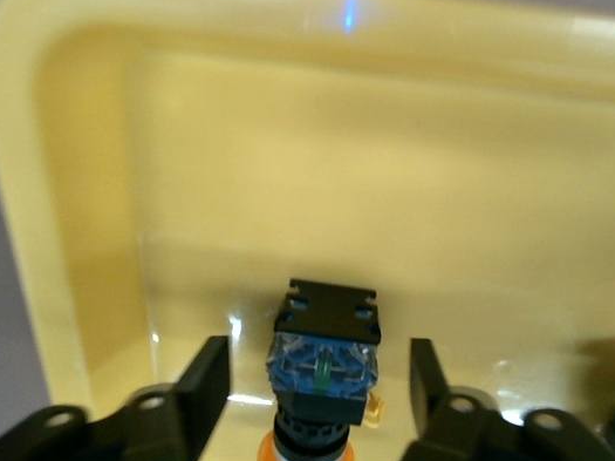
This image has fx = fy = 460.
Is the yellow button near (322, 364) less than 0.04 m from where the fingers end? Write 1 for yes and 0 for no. 1
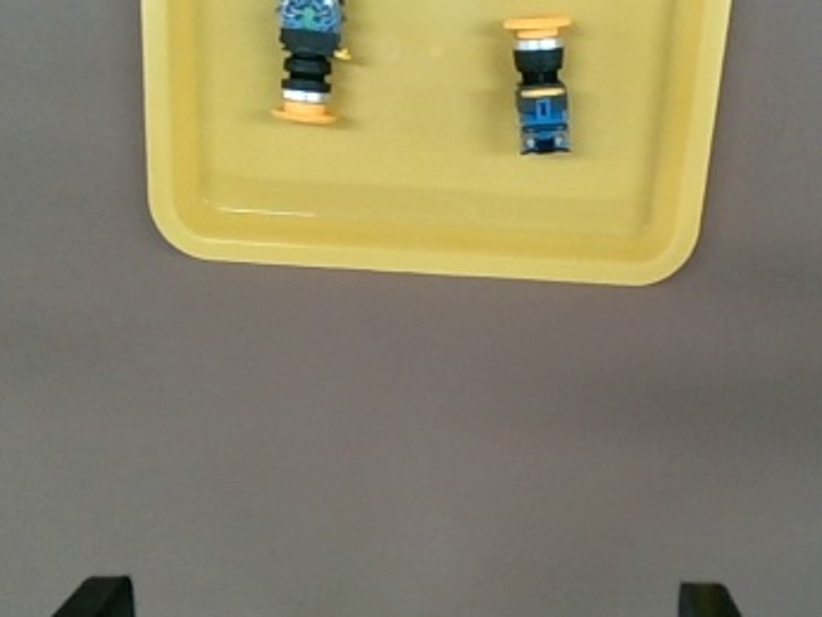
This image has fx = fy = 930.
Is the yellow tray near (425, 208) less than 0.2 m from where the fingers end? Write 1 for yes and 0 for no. 0
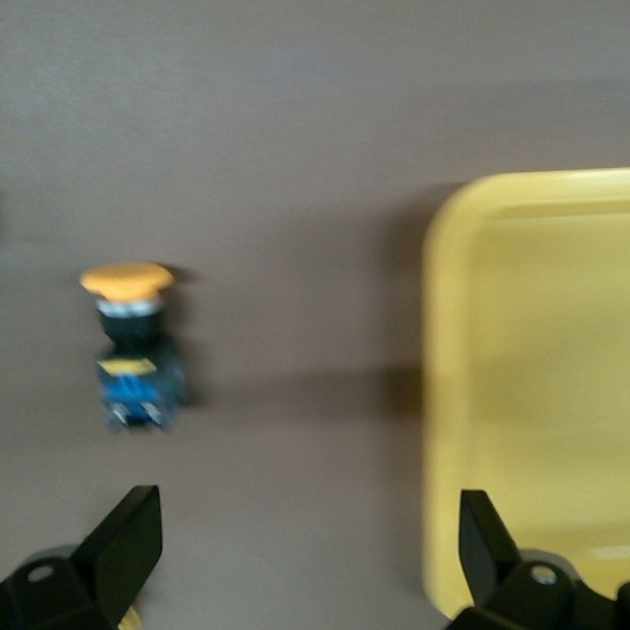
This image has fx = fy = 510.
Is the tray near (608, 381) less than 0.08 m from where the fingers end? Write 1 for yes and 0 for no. 0
